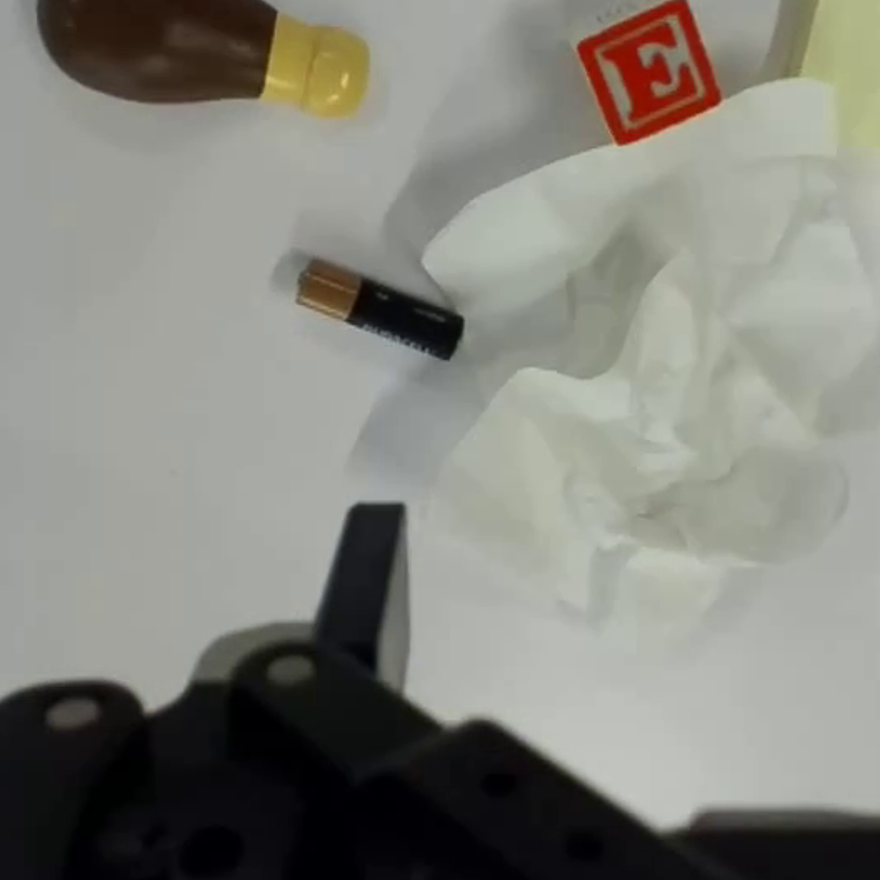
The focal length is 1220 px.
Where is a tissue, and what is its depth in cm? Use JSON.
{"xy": [677, 359], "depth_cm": 36.5}
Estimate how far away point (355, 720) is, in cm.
10.8
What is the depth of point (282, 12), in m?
0.32
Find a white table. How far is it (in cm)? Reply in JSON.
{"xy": [22, 474], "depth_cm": 37.1}
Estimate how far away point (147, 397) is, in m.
0.36
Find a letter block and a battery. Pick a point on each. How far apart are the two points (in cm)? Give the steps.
Letter block: pixel (649, 72), depth ≈ 30.6 cm
Battery: pixel (380, 310), depth ≈ 34.3 cm
Gap in the image plane ≈ 9.1 cm
Depth gap = 34.3 - 30.6 = 3.7 cm
Straight-line distance = sqrt(gap in the image plane^2 + depth gap^2) = sqrt(9.1^2 + 3.7^2) = 9.8 cm
